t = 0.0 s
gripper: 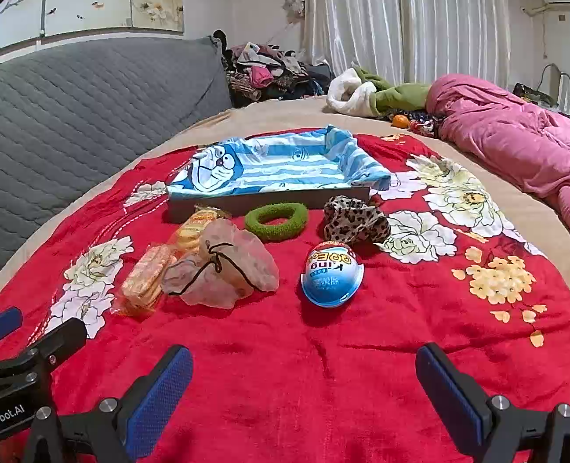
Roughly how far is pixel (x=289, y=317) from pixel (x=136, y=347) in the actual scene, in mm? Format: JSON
{"result_mm": 137}

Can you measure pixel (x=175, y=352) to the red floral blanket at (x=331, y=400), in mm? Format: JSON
{"result_mm": 104}

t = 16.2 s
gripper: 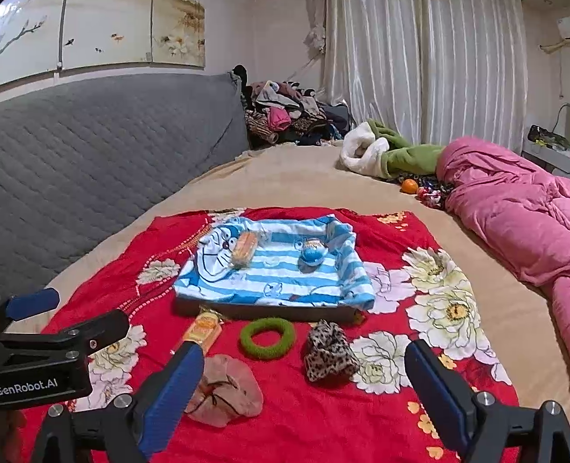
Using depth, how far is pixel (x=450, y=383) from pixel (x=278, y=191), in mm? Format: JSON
{"result_mm": 891}

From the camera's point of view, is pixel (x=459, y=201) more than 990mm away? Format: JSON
{"result": false}

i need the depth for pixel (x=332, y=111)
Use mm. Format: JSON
{"result_mm": 2284}

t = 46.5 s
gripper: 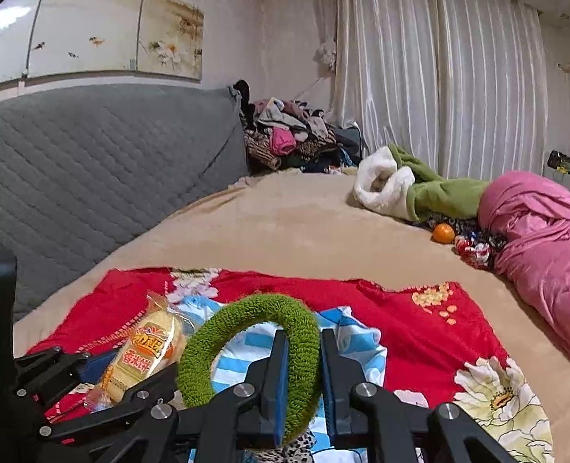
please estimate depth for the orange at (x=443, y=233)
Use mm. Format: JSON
{"result_mm": 658}

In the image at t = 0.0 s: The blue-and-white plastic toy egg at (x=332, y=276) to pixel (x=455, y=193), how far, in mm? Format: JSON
{"result_mm": 300}

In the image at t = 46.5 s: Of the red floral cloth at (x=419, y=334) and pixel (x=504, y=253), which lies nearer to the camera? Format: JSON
{"result": "red floral cloth at (x=419, y=334)"}

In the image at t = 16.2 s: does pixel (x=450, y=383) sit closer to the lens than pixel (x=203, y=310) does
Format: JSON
{"result": true}

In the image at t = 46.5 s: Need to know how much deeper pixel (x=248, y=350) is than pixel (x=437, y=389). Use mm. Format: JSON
{"result_mm": 86}

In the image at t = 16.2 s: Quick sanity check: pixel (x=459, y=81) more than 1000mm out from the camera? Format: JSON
{"result": true}

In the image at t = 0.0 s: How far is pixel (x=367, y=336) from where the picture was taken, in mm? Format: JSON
{"result_mm": 184}

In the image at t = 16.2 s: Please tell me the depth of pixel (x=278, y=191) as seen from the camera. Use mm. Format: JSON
{"result_mm": 935}

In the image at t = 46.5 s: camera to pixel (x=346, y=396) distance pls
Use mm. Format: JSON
{"result_mm": 68}

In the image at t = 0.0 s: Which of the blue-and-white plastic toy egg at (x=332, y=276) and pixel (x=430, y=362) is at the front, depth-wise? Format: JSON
{"result": "pixel (x=430, y=362)"}

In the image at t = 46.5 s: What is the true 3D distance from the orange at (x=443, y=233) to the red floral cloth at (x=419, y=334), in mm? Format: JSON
{"result_mm": 459}

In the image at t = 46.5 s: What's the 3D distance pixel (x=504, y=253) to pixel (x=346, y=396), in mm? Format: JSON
{"result_mm": 609}

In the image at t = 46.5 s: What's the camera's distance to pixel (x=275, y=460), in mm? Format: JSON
{"result_mm": 162}

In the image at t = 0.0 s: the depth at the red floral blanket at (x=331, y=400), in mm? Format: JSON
{"result_mm": 142}

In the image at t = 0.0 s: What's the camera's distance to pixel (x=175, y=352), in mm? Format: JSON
{"result_mm": 97}

